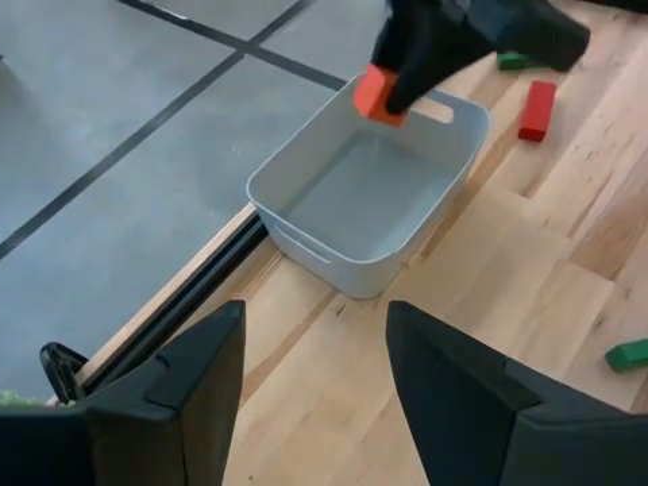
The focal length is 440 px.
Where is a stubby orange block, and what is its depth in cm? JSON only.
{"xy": [378, 78], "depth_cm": 31.1}
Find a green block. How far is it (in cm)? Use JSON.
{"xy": [633, 355], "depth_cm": 30.4}
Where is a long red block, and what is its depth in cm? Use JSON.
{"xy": [543, 89], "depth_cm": 46.8}
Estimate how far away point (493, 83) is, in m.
0.502
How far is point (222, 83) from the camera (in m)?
2.040
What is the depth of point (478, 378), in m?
0.068
